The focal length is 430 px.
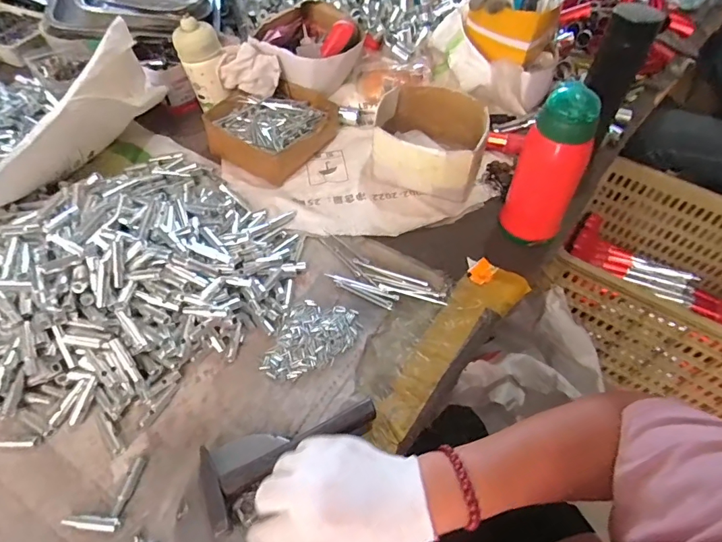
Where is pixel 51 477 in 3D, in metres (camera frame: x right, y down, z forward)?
(-0.298, 0.199, 0.424)

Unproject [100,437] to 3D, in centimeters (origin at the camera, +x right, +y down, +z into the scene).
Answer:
(-26.4, 16.9, 44.7)

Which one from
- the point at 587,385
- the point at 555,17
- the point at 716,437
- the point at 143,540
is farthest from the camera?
the point at 587,385

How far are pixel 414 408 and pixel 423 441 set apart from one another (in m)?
0.544

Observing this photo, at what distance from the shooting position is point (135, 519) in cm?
40.0

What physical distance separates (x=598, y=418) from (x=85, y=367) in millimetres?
502

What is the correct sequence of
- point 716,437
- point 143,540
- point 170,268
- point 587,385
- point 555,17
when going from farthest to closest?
point 587,385
point 555,17
point 170,268
point 143,540
point 716,437

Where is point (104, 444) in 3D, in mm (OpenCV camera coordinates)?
(-259, 175, 444)

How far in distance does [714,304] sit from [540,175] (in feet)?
3.292

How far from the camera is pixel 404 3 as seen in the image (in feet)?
2.728

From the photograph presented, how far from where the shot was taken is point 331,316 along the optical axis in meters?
0.528

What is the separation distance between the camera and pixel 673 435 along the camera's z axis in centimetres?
31.0

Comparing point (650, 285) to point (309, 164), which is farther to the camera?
point (650, 285)

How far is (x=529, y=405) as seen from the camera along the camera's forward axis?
2.386 feet

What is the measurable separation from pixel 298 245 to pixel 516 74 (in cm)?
46.4

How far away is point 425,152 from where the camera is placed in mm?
604

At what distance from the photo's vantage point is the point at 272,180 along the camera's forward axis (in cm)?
67.2

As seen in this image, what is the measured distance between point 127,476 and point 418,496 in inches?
11.11

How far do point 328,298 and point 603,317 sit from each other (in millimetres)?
791

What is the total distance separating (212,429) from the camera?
44.9 cm

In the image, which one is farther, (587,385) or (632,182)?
(632,182)

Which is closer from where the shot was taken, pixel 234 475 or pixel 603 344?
pixel 234 475

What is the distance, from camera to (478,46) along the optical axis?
72.7 centimetres
